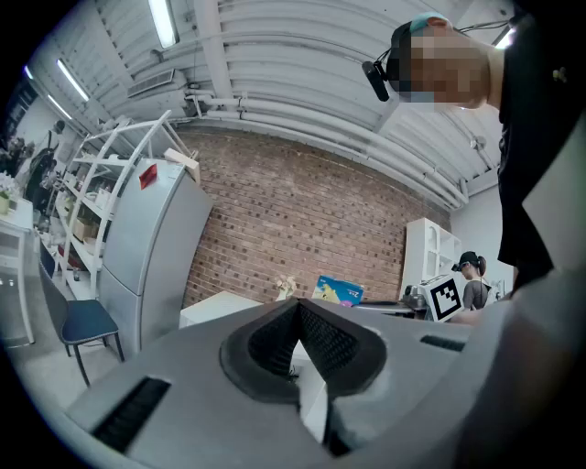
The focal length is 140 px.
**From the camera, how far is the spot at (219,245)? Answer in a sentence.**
From the viewpoint of this photo, the spot at (219,245) is 117.6 cm away.

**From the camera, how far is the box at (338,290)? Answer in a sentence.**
From the viewpoint of this photo, the box at (338,290) is 24.3 cm away.

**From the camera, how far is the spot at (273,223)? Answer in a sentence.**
From the viewpoint of this photo, the spot at (273,223) is 127.2 cm away.

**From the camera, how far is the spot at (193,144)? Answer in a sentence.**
From the viewpoint of this photo, the spot at (193,144) is 135.2 cm away.

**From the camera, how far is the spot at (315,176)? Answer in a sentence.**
From the viewpoint of this photo, the spot at (315,176) is 142.4 cm away.

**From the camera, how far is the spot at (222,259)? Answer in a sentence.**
From the viewpoint of this photo, the spot at (222,259) is 115.5 cm away.

